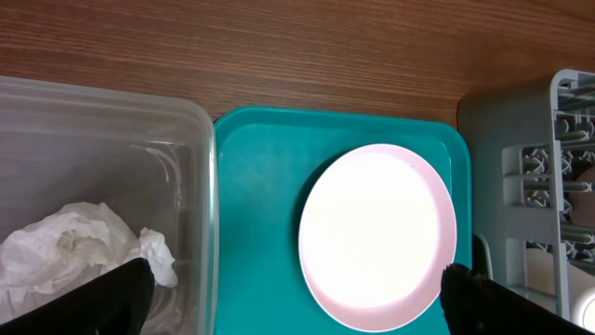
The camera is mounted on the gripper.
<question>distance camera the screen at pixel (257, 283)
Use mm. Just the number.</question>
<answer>screen not found</answer>
<question>What is the distance between the camera and the spot at (192, 314) in mm? Just the number.</question>
<answer>254</answer>
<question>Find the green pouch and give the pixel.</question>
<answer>green pouch not visible</answer>
<question>Locate the pale pink plate with one point.</question>
<answer>(376, 236)</answer>
<question>Measure how far the spot at (350, 105) and the spot at (302, 281) are from each other. Use mm. Just the number.</question>
<answer>189</answer>
<question>The crumpled white napkin at pixel (85, 246) to the spot at (445, 187), how far in mm? Just the number.</question>
<answer>329</answer>
